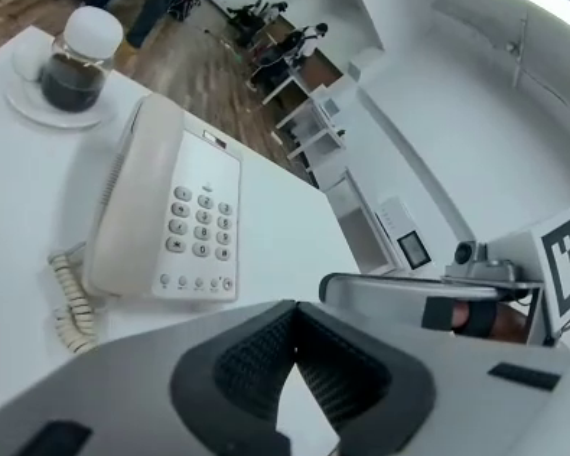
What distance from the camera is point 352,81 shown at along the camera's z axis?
9.478 feet

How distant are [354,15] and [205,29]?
113.77 inches

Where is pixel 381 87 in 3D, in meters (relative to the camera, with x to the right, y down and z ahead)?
(1.402, -2.013, 2.577)

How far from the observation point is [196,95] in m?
1.81

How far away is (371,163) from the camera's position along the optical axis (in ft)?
8.68

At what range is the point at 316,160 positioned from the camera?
3.23 meters

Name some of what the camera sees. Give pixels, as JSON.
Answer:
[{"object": "coiled cord", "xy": [72, 303]}]

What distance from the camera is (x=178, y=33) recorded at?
2039mm

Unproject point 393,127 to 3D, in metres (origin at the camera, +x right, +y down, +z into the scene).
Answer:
(1.431, -1.300, 2.480)

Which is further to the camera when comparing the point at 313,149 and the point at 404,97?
the point at 313,149

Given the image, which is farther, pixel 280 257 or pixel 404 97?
pixel 404 97

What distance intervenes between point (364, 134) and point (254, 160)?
9.188 ft

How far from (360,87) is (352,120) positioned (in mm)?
592

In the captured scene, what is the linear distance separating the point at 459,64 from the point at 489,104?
2.460 ft

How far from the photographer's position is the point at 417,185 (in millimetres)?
2248

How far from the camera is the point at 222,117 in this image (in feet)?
6.64

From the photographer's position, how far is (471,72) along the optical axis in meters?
1.77
